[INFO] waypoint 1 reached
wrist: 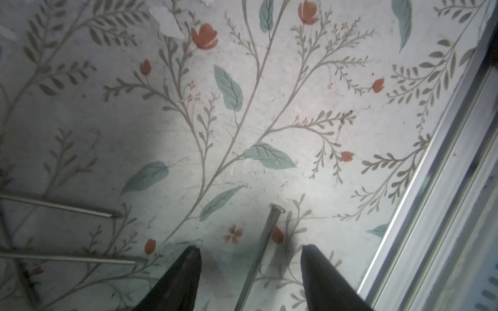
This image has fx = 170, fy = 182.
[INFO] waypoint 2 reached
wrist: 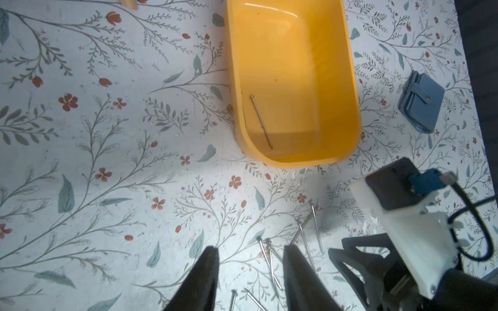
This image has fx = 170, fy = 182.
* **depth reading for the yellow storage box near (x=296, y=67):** 27.8 centimetres
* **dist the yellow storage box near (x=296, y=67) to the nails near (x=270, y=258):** 27.0 centimetres
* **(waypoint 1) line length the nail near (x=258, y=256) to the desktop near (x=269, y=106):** 8.2 centimetres
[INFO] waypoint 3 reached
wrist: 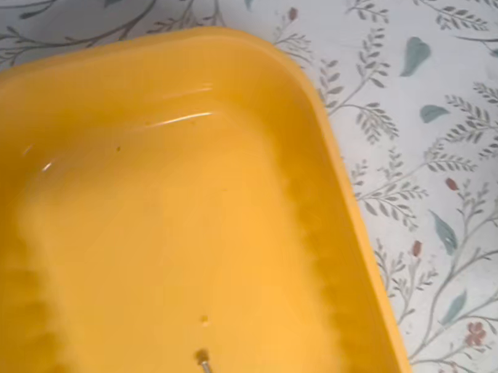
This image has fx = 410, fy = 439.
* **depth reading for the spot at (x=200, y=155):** 24.8 centimetres
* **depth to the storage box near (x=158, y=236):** 23.8 centimetres
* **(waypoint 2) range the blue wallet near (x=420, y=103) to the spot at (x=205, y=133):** 42.2 centimetres
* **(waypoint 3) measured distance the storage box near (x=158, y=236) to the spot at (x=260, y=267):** 5.9 centimetres
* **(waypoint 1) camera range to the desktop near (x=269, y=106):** 9.7 centimetres
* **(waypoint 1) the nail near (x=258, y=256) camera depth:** 10.5 centimetres
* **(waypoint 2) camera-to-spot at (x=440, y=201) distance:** 36.2 centimetres
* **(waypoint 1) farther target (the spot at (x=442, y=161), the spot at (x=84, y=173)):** The spot at (x=442, y=161)
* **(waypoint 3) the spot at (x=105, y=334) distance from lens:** 22.5 centimetres
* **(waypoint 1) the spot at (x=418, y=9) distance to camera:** 10.4 centimetres
